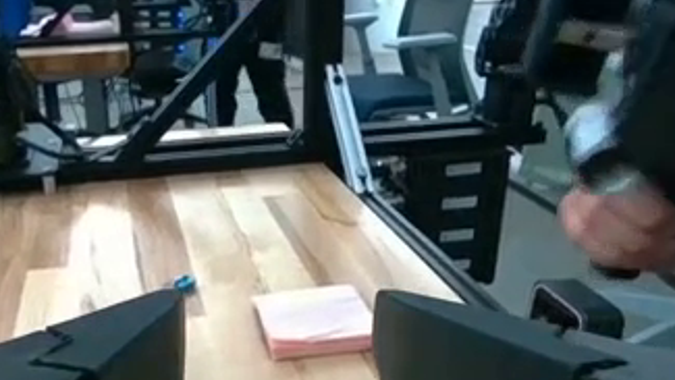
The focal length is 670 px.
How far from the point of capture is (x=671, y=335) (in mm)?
1813

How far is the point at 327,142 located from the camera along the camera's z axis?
78.5cm

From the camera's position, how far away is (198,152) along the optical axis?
2.503 feet

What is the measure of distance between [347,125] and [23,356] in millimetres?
684

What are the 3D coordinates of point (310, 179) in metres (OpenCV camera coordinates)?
(-0.033, -0.011, 0.743)

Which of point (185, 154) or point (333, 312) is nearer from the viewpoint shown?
point (333, 312)

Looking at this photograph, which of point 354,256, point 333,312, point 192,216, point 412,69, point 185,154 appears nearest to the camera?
point 333,312

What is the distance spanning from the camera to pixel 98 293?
0.49 metres

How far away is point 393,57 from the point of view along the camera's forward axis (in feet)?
10.43

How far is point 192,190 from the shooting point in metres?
0.70

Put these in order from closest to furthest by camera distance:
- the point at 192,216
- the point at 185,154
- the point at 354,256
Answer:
the point at 354,256
the point at 192,216
the point at 185,154

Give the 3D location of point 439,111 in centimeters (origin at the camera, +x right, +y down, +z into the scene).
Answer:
(35.3, -28.4, 253.5)

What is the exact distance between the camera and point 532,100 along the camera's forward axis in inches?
34.14

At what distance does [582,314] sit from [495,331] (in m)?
0.33

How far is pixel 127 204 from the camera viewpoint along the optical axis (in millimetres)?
661

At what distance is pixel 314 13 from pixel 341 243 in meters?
0.28

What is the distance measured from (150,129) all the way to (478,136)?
0.39m

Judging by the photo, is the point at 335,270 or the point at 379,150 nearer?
the point at 335,270

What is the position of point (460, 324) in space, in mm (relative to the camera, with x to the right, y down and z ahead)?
(14, 17, 85)

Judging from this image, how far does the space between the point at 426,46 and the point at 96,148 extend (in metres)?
1.99

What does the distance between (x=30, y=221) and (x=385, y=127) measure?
43.4 centimetres

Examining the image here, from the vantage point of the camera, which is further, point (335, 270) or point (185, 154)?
point (185, 154)

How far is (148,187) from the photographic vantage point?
701 millimetres
